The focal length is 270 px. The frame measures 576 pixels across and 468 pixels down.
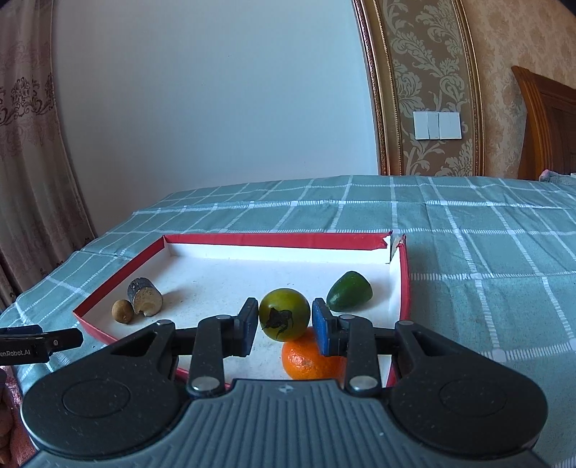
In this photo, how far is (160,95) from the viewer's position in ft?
2.560

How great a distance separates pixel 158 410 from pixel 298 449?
30 millimetres

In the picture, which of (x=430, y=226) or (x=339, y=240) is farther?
(x=430, y=226)

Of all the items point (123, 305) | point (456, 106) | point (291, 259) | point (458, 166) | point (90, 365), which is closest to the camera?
point (90, 365)

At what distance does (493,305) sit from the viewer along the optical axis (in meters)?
0.186

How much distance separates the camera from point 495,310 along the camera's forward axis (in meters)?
0.181

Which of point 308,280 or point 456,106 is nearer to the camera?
point 308,280

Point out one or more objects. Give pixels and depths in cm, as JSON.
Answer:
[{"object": "small brown round fruit", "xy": [123, 312], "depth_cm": 24.1}, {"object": "green avocado-like fruit", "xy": [349, 291], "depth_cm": 21.7}, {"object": "green tomato", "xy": [284, 319], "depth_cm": 13.9}, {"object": "red box", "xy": [273, 239], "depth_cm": 31.8}, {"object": "orange", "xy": [306, 361], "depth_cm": 15.4}]

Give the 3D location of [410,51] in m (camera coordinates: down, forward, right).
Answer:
(-0.567, 0.595, 0.378)

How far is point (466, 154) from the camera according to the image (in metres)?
0.713

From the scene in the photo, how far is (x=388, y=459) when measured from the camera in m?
0.033

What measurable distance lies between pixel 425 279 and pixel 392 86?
2.160ft

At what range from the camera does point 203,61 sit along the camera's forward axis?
720 mm

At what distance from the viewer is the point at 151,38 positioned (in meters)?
0.682

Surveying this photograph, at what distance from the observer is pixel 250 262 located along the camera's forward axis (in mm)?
325

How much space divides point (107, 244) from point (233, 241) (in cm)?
35.5

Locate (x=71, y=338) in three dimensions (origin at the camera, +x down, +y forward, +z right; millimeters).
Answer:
(89, 176, -195)

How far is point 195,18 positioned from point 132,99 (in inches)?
14.89
